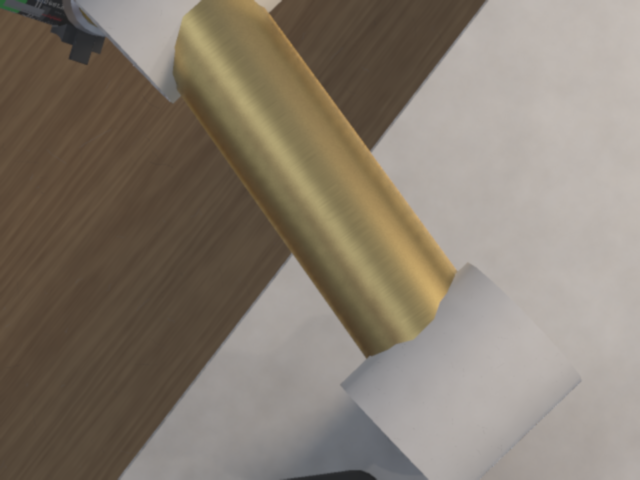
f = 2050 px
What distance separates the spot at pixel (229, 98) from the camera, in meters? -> 1.26 m.
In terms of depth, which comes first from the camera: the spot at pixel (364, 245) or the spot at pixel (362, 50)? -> The spot at pixel (364, 245).
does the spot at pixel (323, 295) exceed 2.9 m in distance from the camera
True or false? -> False.
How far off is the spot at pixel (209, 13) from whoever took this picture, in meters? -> 1.28 m.
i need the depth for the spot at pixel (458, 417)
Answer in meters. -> 1.19 m.
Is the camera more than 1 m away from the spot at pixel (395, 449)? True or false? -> True.
